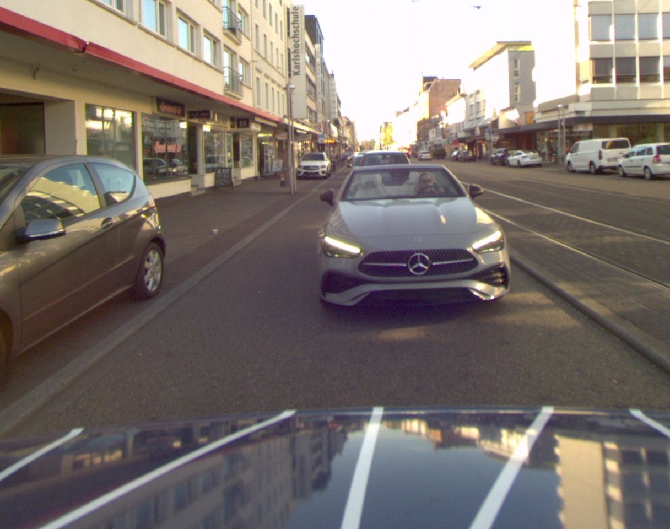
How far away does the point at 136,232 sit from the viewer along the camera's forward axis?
555cm

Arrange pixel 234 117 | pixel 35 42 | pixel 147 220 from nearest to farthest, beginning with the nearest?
pixel 147 220 → pixel 35 42 → pixel 234 117

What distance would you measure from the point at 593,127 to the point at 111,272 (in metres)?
36.5

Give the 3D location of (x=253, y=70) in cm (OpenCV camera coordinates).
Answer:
(-477, -1129, 2811)

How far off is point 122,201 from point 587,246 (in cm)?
663

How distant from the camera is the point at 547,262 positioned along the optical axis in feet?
22.3

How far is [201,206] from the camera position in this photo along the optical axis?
650 inches

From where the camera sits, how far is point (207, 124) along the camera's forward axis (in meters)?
19.9

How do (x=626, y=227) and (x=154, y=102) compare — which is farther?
(x=154, y=102)

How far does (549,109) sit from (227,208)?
120 feet

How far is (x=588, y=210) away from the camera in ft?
37.6

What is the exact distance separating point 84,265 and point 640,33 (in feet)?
134

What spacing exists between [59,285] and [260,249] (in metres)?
5.26

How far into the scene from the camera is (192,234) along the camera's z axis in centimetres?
1115

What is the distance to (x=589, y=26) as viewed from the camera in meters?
32.8

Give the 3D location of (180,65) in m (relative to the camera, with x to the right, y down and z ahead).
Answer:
(-5.43, -7.03, 17.21)

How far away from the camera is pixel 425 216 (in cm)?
531

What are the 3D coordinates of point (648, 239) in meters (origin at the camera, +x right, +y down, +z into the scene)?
(5.19, -0.40, 7.94)

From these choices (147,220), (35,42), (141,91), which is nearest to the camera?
(147,220)

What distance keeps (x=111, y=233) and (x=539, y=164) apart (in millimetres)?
39619

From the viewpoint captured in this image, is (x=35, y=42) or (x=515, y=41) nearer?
(x=35, y=42)

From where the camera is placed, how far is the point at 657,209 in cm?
1152

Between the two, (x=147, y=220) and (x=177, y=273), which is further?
(x=177, y=273)
